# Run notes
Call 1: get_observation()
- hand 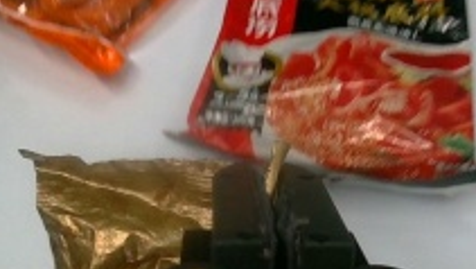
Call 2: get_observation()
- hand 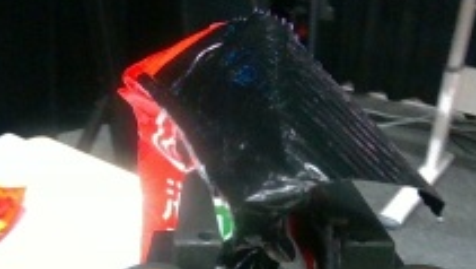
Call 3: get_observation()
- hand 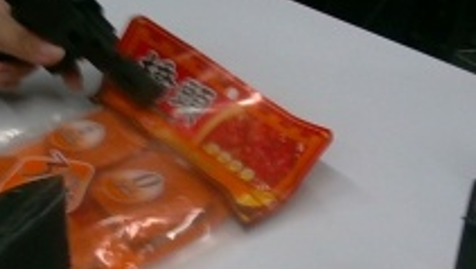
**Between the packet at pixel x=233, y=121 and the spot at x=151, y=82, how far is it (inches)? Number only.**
2.8

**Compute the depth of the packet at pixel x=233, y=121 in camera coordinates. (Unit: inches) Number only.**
13.7

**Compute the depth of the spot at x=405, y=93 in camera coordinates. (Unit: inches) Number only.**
17.7

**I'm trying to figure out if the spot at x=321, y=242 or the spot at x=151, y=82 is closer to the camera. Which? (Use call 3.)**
spot at x=321, y=242

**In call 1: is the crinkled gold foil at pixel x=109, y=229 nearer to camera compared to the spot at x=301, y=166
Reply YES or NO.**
YES.

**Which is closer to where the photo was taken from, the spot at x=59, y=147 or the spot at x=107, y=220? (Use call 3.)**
spot at x=107, y=220

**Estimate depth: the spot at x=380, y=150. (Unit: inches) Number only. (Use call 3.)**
14.9

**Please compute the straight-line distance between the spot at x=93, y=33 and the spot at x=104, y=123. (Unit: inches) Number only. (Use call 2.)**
12.6

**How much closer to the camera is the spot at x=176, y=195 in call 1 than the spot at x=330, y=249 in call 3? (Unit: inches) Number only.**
6.5

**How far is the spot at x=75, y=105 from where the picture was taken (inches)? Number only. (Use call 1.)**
11.5

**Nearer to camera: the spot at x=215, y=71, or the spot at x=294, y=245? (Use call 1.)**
spot at x=294, y=245

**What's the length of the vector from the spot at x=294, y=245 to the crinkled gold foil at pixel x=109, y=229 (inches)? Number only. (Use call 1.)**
2.1

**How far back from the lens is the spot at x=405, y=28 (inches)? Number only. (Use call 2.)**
83.0

